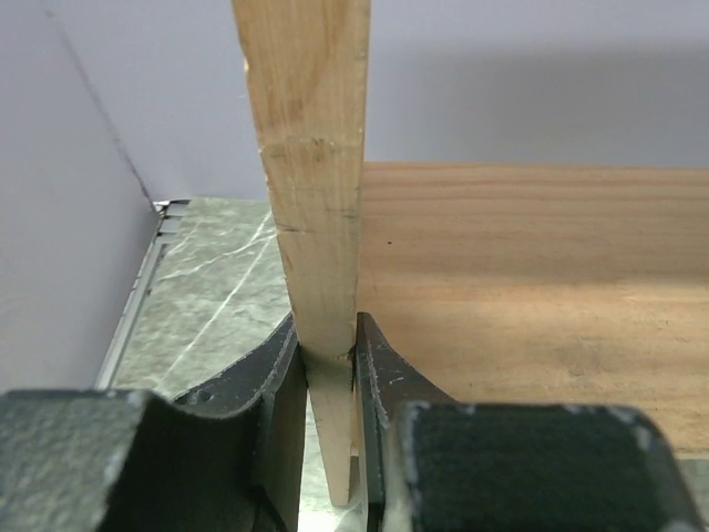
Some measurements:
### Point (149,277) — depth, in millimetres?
518 mm.

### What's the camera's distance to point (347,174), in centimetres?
7.3 cm.

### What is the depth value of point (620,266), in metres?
0.260 m.

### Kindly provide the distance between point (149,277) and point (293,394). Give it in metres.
0.489 m.

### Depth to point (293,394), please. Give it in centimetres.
8.8 cm.

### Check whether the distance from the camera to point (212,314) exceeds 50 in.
Nope.

